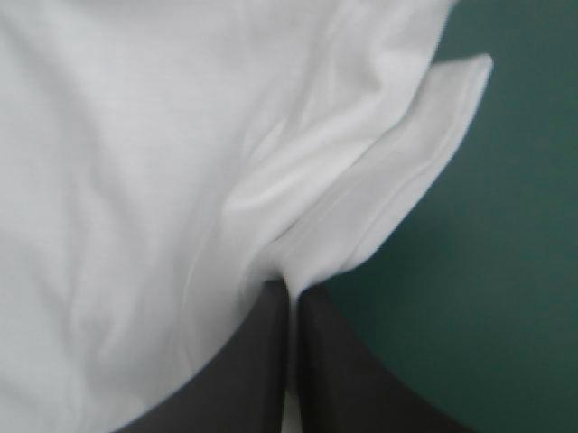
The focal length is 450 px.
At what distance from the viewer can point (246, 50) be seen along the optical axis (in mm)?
196

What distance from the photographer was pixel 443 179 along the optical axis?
0.623 feet

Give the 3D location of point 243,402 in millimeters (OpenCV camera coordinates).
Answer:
(-7, 31, 66)

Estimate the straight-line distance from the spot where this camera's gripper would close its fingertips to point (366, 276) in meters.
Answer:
0.084

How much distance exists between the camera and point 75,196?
213 millimetres

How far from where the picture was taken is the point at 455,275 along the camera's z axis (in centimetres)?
19.4

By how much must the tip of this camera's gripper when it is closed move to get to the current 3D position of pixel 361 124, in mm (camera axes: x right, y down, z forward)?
(27, -60, 48)

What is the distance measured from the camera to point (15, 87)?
214mm

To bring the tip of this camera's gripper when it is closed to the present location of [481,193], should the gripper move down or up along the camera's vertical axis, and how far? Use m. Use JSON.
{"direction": "up", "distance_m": 0.033}

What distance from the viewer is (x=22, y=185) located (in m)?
0.218

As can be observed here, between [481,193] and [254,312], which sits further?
[481,193]

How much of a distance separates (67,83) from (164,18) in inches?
2.15

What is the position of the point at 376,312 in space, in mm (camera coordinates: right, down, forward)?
(40, 53, 201)

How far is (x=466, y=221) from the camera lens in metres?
0.190

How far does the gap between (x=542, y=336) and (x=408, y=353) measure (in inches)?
2.19

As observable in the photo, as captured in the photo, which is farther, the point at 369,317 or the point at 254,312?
the point at 369,317

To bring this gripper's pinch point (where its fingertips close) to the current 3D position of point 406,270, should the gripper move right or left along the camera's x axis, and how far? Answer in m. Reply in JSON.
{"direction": "right", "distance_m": 0.051}

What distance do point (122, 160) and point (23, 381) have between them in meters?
0.125

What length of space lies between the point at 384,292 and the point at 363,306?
0.44 inches

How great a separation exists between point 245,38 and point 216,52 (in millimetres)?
14

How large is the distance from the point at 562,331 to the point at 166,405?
0.183m

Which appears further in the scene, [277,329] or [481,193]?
[481,193]

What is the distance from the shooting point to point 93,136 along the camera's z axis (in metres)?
0.207

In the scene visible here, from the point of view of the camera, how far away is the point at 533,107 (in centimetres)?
18.1

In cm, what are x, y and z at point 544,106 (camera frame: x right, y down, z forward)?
(10.3, -3.6, 18.0)
